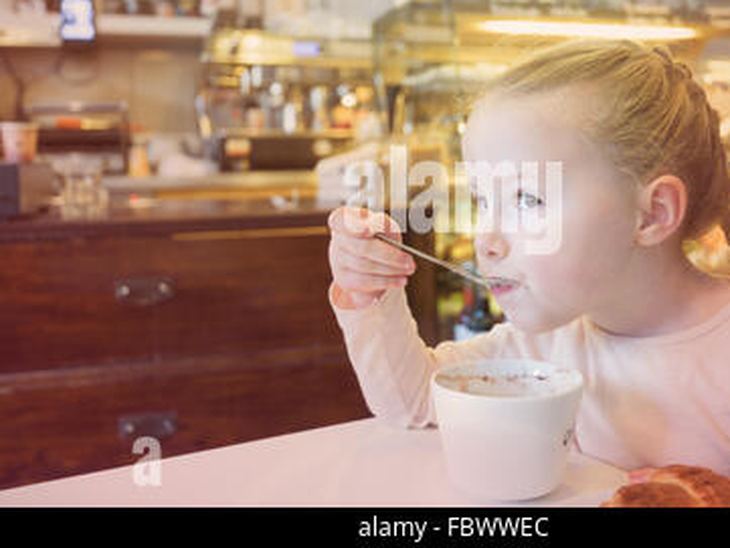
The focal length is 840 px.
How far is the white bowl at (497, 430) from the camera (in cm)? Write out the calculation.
Endpoints: (430, 398), (581, 398)
Physical size: about 10.7 cm
Size in pixels = 581 - 430 = 151 px
Depth = focal length * physical size / size in pixels = 840 * 10.7 / 151 = 59.5 cm
